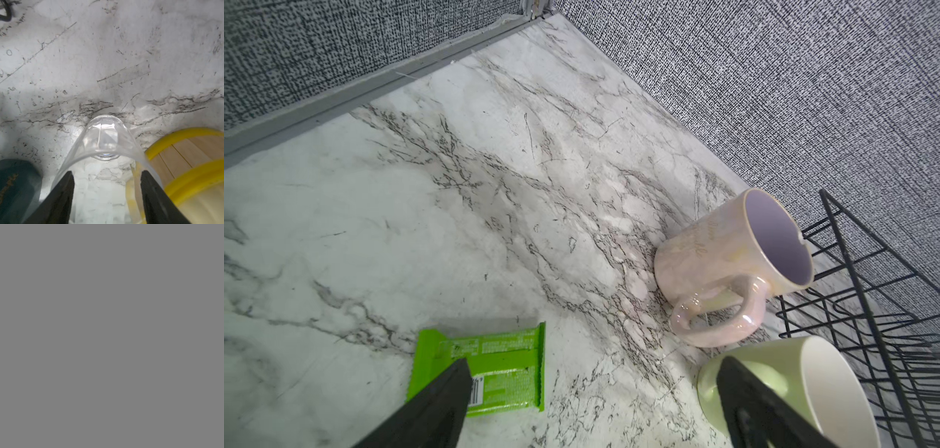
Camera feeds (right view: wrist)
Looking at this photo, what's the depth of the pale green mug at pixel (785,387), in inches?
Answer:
Roughly 6.7 inches.
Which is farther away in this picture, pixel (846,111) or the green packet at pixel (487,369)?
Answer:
The farther one is pixel (846,111).
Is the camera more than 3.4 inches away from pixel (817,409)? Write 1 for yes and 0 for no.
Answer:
1
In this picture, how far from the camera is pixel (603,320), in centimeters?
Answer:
Roughly 23.1 centimeters.
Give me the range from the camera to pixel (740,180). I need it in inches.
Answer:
Looks like 19.2 inches.
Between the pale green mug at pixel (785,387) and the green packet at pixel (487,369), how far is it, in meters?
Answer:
Around 0.201 meters, point to point.
